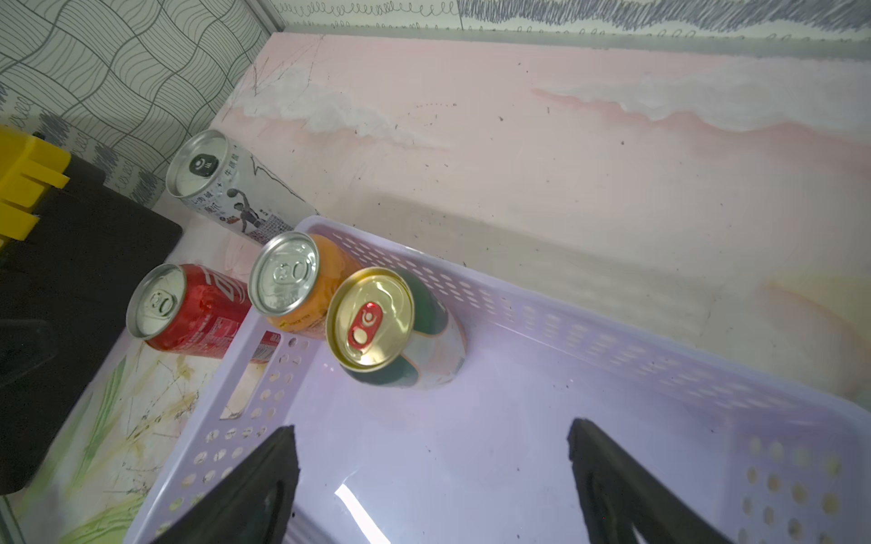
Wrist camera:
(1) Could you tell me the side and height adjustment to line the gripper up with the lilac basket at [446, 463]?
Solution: 1.0 centimetres right, then 14.4 centimetres down.
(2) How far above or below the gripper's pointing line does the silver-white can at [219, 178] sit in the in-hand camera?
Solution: 4.5 centimetres up.
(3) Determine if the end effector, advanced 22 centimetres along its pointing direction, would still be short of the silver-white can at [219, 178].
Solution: Nope.
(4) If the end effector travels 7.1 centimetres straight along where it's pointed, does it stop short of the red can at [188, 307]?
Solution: Yep.
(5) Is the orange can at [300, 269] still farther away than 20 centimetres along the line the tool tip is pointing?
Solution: Nope.
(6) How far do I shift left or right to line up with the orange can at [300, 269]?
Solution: 8.5 centimetres left.
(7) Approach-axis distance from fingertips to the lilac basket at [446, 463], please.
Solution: About 8.4 centimetres.
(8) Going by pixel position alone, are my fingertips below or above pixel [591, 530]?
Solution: Above.
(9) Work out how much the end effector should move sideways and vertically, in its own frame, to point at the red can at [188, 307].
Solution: 17.8 centimetres left, then 3.6 centimetres down.
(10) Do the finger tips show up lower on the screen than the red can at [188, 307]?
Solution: Yep.
